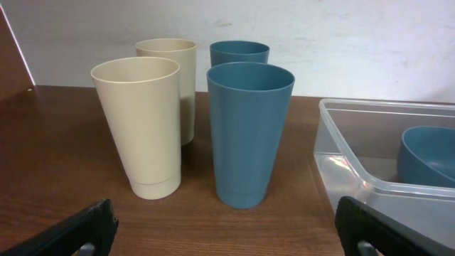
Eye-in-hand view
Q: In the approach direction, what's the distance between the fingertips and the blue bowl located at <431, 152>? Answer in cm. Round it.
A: 24 cm
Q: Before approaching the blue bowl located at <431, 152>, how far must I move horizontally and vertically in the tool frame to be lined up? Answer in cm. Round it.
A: Right 32 cm / down 12 cm
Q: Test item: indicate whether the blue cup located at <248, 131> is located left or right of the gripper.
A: Right
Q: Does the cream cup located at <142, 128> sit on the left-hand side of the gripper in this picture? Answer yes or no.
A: Yes
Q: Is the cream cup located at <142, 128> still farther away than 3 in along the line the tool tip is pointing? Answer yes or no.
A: Yes
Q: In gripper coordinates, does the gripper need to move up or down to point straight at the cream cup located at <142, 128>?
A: Down
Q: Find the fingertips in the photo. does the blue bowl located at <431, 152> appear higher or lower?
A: Higher
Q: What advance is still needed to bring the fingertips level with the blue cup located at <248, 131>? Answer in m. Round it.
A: 0.13 m
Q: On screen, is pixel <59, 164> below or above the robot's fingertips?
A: Above
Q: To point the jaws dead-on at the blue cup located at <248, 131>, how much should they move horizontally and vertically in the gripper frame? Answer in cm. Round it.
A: Right 2 cm / down 3 cm
